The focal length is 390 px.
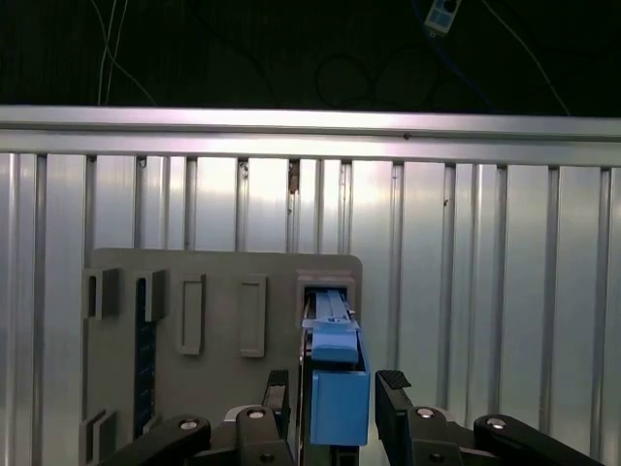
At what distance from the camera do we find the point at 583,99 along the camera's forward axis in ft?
3.667

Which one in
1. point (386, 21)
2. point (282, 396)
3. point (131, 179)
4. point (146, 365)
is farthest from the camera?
point (386, 21)

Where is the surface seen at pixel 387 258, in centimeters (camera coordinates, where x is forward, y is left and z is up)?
(29.7, -6.1, -1.6)

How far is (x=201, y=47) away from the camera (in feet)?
3.752

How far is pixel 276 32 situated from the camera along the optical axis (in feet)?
3.719

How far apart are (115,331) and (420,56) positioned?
1.128 meters

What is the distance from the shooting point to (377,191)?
0.297m

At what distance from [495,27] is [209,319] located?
48.49 inches

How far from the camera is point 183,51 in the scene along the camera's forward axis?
3.760ft

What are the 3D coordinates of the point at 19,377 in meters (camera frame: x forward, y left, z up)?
(0.303, 0.229, -0.111)

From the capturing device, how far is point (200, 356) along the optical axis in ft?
0.954

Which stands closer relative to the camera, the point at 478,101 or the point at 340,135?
the point at 340,135

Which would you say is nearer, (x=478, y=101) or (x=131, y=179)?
(x=131, y=179)

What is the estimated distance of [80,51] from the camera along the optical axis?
1156 millimetres

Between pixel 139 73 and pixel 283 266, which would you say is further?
pixel 139 73

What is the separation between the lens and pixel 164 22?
1.145m

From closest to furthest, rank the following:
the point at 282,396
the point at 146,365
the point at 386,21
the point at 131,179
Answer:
the point at 282,396
the point at 146,365
the point at 131,179
the point at 386,21

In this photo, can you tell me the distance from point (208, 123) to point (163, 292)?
5.23 inches

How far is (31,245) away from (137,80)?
1022 millimetres

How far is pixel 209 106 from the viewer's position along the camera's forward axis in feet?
3.777

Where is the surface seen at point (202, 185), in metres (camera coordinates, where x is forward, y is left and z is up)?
(0.299, 0.082, 0.040)

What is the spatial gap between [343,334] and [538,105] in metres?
1.251

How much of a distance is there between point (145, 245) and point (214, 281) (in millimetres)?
65
